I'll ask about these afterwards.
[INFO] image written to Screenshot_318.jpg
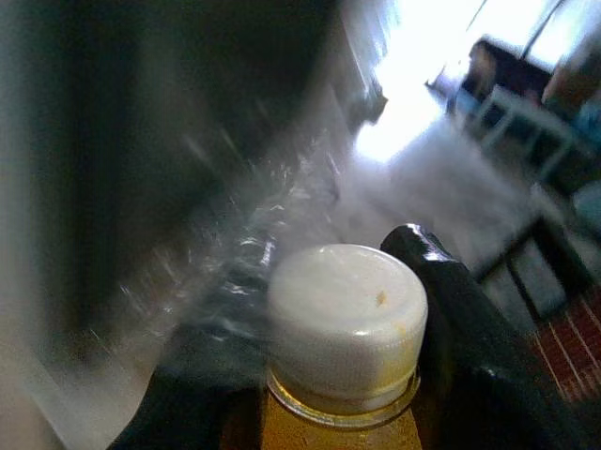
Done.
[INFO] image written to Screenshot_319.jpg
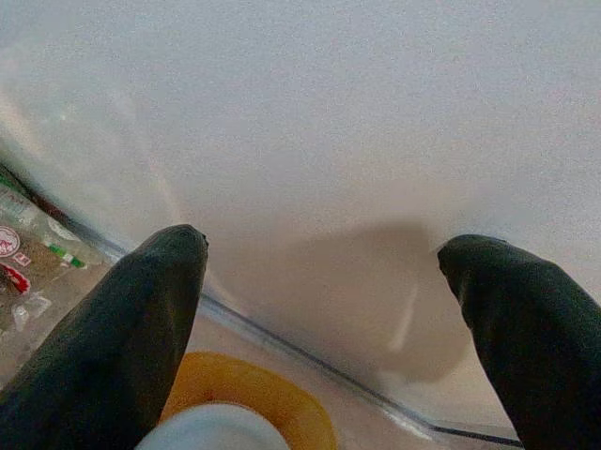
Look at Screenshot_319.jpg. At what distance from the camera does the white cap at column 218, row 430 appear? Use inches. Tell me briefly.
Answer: Somewhere near 3.0 in.
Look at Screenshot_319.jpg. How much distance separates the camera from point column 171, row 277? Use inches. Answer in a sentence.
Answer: It's roughly 2.9 in from the lens.
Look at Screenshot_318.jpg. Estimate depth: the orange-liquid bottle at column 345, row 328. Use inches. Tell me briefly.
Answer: 2.4 in, roughly.
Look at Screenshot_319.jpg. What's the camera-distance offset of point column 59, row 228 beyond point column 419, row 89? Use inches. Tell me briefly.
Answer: Looks like 6.9 in.
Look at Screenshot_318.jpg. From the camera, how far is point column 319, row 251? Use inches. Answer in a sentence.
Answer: It's 2.6 in away.
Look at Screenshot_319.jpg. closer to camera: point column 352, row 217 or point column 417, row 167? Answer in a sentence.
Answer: It looks like point column 417, row 167 is nearer.
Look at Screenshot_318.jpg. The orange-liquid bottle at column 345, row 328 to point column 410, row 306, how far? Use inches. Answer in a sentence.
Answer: My estimate is 0.6 in.
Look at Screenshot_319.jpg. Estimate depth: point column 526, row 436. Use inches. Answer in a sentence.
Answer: Point column 526, row 436 sits about 2.8 in away.
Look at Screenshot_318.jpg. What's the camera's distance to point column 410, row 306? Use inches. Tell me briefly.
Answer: Estimated at 2.7 in.
